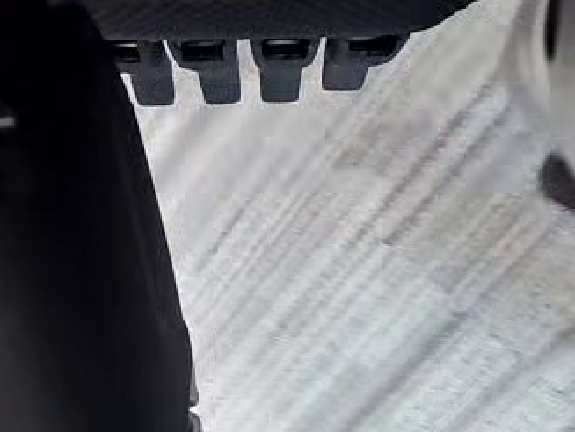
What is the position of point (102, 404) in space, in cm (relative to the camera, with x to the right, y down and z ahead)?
(-2.6, 2.6, 7.3)

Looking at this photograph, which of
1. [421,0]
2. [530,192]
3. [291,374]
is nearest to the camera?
[421,0]

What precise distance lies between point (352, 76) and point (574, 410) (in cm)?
52.7

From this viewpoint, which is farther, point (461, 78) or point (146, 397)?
point (461, 78)

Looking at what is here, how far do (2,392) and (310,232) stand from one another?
0.56 m

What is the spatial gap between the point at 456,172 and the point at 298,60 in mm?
466

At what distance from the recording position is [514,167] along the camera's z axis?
547 millimetres

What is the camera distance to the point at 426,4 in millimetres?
66

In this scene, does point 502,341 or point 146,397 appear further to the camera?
point 502,341

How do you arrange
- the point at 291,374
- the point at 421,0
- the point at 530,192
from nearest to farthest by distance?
the point at 421,0, the point at 530,192, the point at 291,374

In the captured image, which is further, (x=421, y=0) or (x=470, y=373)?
(x=470, y=373)

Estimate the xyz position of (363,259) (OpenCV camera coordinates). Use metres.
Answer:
(0.081, 0.046, 0.602)

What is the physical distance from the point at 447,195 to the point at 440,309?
0.12m

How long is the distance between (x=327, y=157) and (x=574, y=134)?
0.46 m

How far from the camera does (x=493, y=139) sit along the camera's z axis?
0.55 m

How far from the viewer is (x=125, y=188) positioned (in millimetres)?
74

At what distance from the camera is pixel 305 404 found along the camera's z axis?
0.63m

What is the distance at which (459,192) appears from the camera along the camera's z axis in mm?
565

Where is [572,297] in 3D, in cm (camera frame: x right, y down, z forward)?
(26.3, 7.4, 54.1)

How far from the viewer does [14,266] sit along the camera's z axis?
0.06 metres

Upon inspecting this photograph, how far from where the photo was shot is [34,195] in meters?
0.06

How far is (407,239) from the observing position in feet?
1.92

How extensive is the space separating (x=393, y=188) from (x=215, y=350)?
296 millimetres
